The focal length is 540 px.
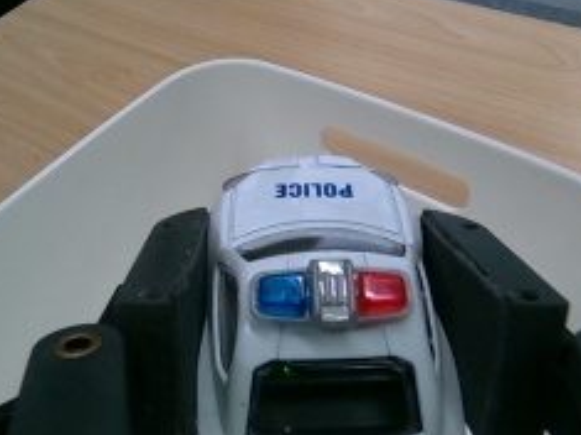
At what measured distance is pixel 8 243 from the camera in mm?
200

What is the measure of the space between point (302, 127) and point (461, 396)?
0.587 feet

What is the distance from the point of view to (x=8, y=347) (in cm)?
21.5

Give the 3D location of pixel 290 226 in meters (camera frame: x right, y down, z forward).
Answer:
(0.000, 0.001, 0.090)

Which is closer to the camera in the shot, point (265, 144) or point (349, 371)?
point (349, 371)

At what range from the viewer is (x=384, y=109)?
21.8cm

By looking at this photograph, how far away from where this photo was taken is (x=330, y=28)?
0.420 metres

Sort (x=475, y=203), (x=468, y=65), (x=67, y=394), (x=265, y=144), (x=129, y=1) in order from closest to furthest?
(x=67, y=394), (x=475, y=203), (x=265, y=144), (x=468, y=65), (x=129, y=1)

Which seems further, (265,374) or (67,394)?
(265,374)

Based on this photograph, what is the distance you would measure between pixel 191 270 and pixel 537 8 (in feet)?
5.607

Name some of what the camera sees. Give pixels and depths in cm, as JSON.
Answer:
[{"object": "toy police car", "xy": [320, 334], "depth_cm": 8.1}]

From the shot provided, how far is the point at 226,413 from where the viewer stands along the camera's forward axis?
79 millimetres

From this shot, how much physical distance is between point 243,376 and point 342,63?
344mm

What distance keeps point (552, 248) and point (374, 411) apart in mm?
152

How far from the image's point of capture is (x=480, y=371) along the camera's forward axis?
8.0 cm

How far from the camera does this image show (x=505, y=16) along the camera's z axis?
41.3cm

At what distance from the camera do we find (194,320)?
3.26 inches

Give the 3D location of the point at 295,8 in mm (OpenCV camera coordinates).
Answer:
(3, -172, 443)
